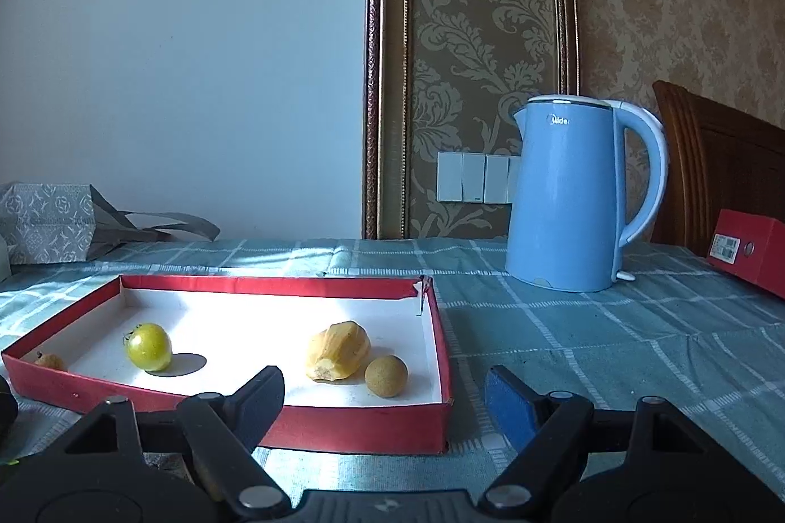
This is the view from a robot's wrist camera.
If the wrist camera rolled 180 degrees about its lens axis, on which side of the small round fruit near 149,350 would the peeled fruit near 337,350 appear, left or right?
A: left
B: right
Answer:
A: left
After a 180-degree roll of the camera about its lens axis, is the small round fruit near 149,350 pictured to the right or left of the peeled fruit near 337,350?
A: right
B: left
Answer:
A: right
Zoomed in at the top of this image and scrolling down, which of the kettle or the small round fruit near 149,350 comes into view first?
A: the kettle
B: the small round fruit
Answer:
A: the kettle
